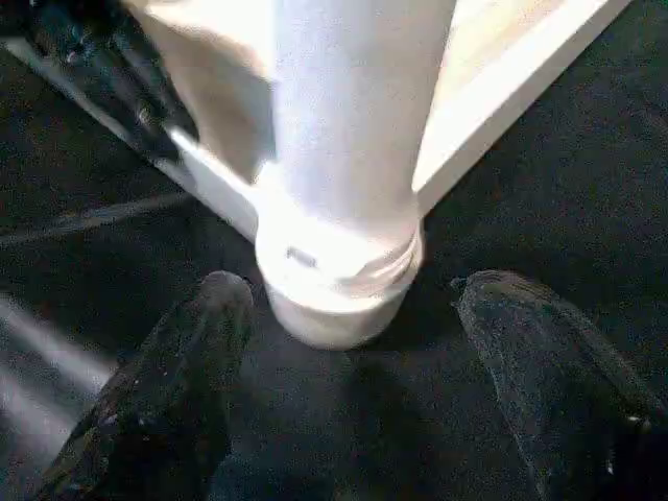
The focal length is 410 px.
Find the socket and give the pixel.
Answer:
(339, 283)

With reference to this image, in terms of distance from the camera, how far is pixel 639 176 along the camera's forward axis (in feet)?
0.67

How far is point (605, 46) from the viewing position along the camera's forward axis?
0.893ft

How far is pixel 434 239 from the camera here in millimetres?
181

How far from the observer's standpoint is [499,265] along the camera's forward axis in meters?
0.17

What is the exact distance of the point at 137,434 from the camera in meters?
0.06
